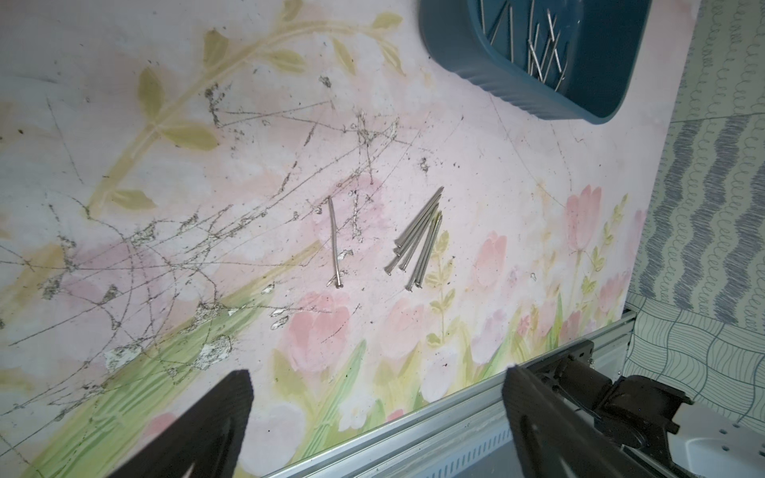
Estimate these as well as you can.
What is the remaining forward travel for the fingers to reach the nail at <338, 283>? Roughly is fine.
13 centimeters
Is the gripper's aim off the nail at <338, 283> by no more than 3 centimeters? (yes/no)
no
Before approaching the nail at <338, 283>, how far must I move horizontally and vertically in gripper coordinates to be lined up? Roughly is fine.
left: 3 centimeters, then down: 6 centimeters
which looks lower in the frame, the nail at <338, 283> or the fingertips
the fingertips
